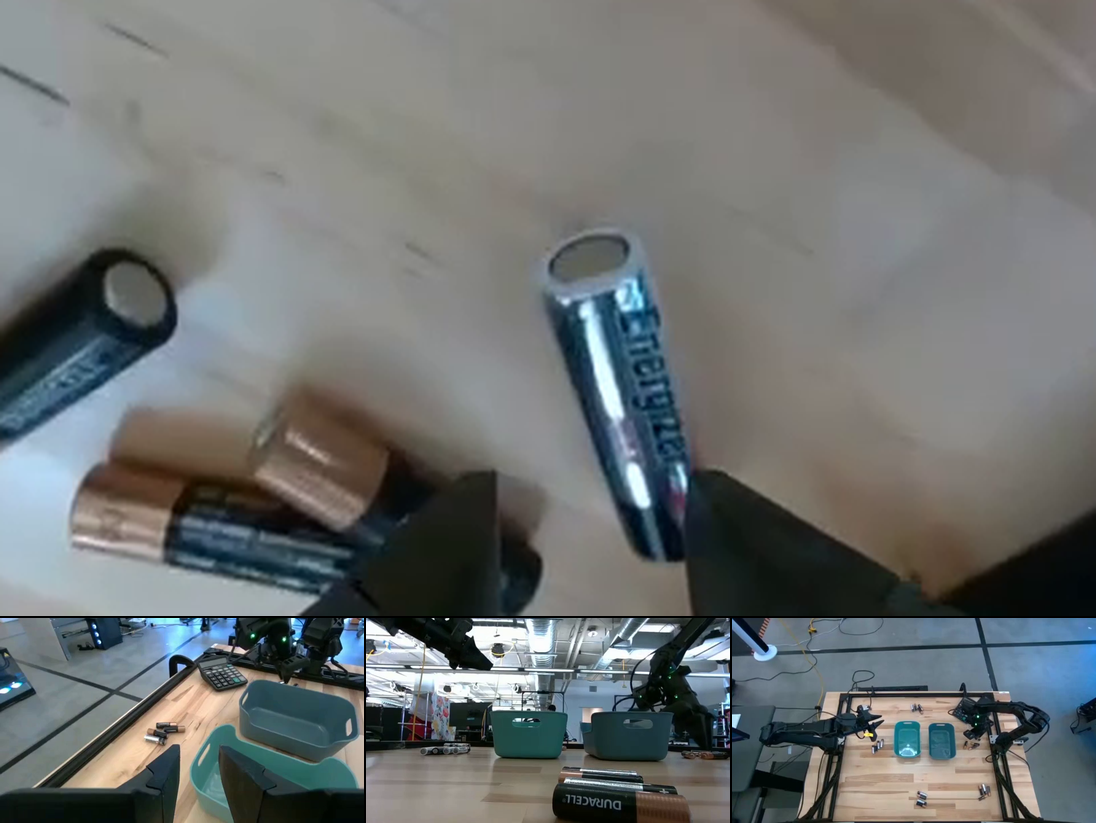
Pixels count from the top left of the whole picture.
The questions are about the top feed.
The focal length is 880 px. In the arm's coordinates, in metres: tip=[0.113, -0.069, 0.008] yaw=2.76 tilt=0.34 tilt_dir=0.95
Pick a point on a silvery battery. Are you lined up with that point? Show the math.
Silvery battery: at (613, 400)
Where the gripper would land: (585, 463)
Offset right in the picture ≈ 0.003 m
Offset up in the picture ≈ 0.012 m
Picture right, in the arm's axes = (cos(yaw), sin(yaw)) = (cos(2.76), sin(2.76)) = (-0.928, 0.372)
Picture up, in the arm's axes = (-sin(yaw), cos(yaw)) = (-0.372, -0.928)
Move = offset right × picture right + offset up × picture up = 0.003 × (-0.928, 0.372) + 0.012 × (-0.372, -0.928) = (-0.007, -0.010) m
New position = tip + move = (0.113, -0.069) + (-0.007, -0.010) = (0.106, -0.079) m
Distance to move = √((-0.007)² + (-0.010)²) = 0.012 m
Lined up (within 0.02 m)? 0.012 < 0.02, so yes
